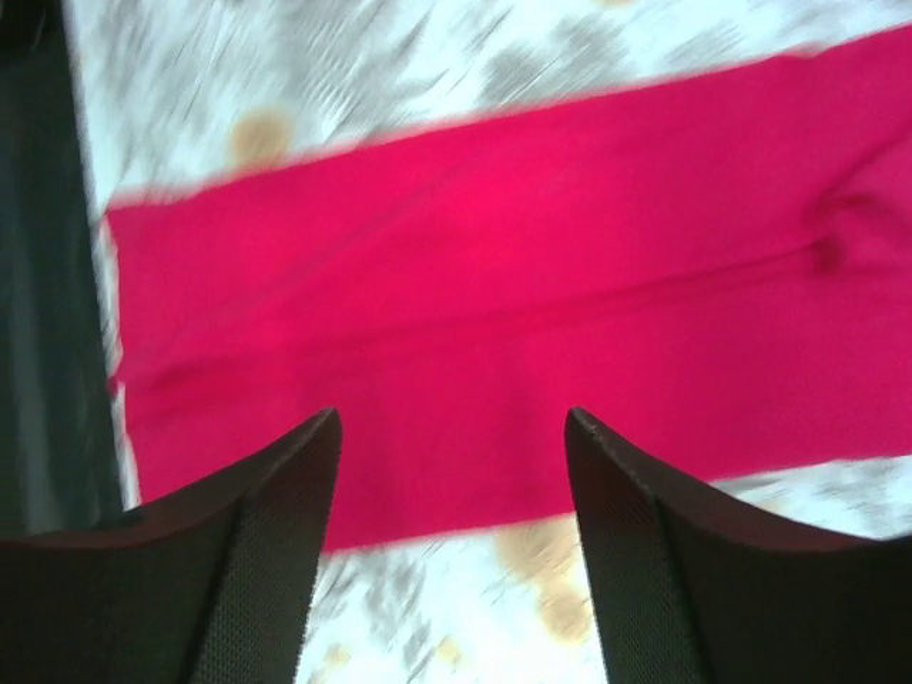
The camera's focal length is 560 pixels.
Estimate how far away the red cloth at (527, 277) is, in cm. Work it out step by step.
True size ≈ 22.4 cm
Edge pixels: (500, 119), (568, 509)
Size in the image = √((568 - 500)² + (509 - 119)²) = 396 px
Distance = focal length · true size / size in the image = 560 · 22.4 / 396 = 31.7 cm
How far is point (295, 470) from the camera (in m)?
0.110
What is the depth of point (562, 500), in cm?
30.2
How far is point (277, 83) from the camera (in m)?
0.341
